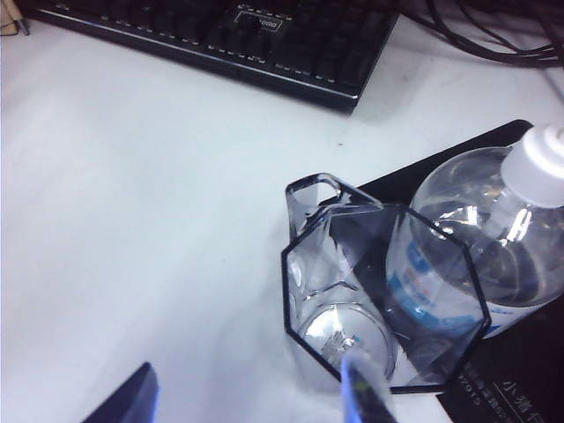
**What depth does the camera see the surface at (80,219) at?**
roughly 28.6 cm

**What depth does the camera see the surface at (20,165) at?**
roughly 31.0 cm

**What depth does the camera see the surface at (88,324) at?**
roughly 24.6 cm

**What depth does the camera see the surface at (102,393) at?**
roughly 22.6 cm

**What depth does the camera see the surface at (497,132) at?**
roughly 33.8 cm

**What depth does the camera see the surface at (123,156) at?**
roughly 31.7 cm

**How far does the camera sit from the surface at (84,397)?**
roughly 22.5 cm

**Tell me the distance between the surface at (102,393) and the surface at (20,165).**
roughly 19.1 cm

